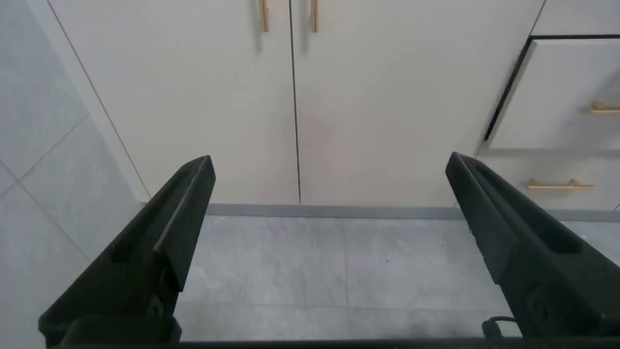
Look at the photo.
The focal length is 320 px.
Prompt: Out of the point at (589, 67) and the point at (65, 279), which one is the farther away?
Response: the point at (65, 279)

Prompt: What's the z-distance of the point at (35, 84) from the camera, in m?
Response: 0.553 metres

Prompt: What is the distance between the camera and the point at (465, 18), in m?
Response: 0.513 metres

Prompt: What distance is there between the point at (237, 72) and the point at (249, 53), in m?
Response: 0.046 metres

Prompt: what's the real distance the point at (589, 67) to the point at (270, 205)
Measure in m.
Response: 0.795 metres

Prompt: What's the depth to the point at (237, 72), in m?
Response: 0.599 metres

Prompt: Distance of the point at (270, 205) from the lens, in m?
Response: 0.960 metres

